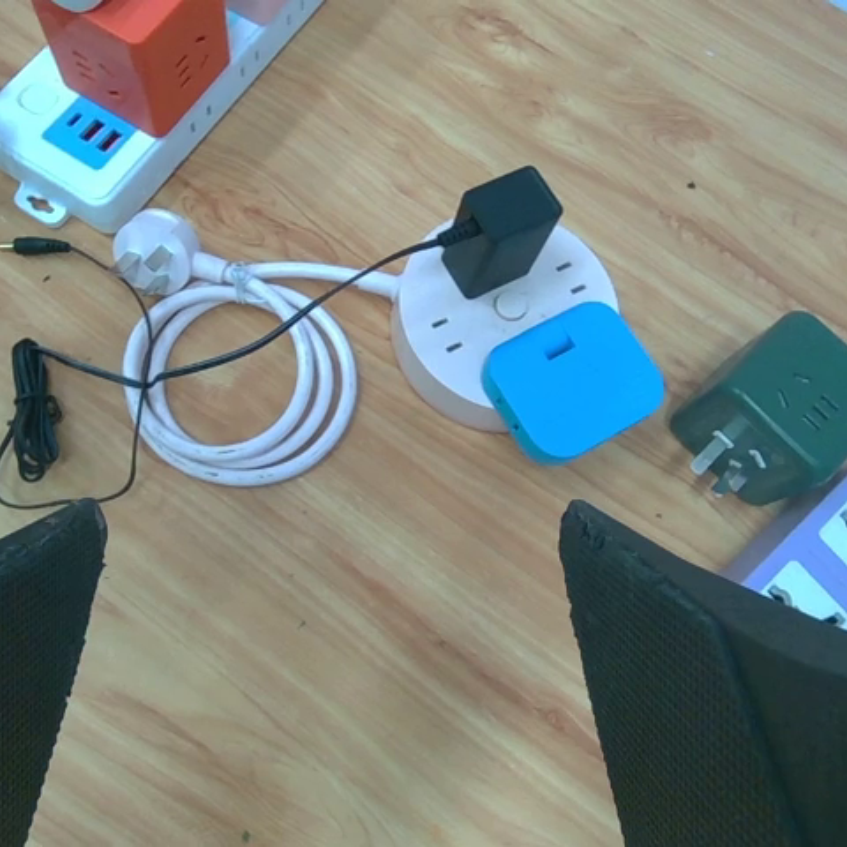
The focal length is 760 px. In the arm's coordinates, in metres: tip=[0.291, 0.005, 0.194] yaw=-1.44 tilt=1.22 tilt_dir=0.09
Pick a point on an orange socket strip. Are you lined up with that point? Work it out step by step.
Orange socket strip: at (140, 48)
Where the gripper would land if it went straight down: (293, 614)
Gap right in the image ≈ -0.071 m
Gap up in the image ≈ 0.208 m
Image right, in the arm's axes = (cos(yaw), sin(yaw)) = (cos(-1.44), sin(-1.44)) = (0.130, -0.991)
Image up, in the arm's axes = (-sin(yaw), cos(yaw)) = (0.991, 0.130)
Move = gap right × image right + gap up × image up = -0.071 × (0.130, -0.991) + 0.208 × (0.991, 0.130) = (0.197, 0.097) m
New position = tip + move = (0.291, 0.005) + (0.197, 0.097) = (0.488, 0.102) m
Distance to move = √(0.197² + 0.097²) = 0.220 m
Lined up (within 0.02 m)? 0.220 ≥ 0.02, so no
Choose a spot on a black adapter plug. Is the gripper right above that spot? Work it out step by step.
Black adapter plug: at (514, 210)
Where the gripper would land if it went straight down: (293, 614)
Gap right in the image ≈ 0.078 m
Gap up in the image ≈ 0.147 m
Image right, in the arm's axes = (cos(yaw), sin(yaw)) = (cos(-1.44), sin(-1.44)) = (0.130, -0.991)
Image up, in the arm's axes = (-sin(yaw), cos(yaw)) = (0.991, 0.130)
Move = gap right × image right + gap up × image up = 0.078 × (0.130, -0.991) + 0.147 × (0.991, 0.130) = (0.156, -0.058) m
New position = tip + move = (0.291, 0.005) + (0.156, -0.058) = (0.447, -0.053) m
Distance to move = √(0.156² + (-0.058)²) = 0.166 m
Lined up (within 0.02 m)? 0.166 ≥ 0.02, so no
